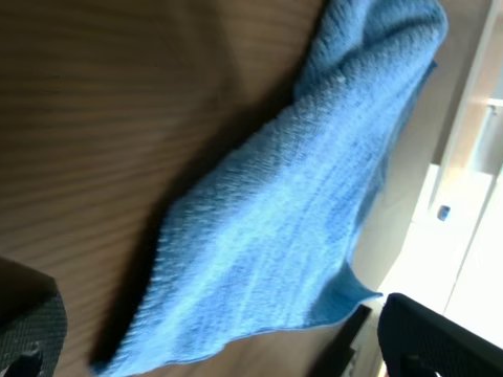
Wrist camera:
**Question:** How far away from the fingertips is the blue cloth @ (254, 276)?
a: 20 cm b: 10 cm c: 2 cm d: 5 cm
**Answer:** b

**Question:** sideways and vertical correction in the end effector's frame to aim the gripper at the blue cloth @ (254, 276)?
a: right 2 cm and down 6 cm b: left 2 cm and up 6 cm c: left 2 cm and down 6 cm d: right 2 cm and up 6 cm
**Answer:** a

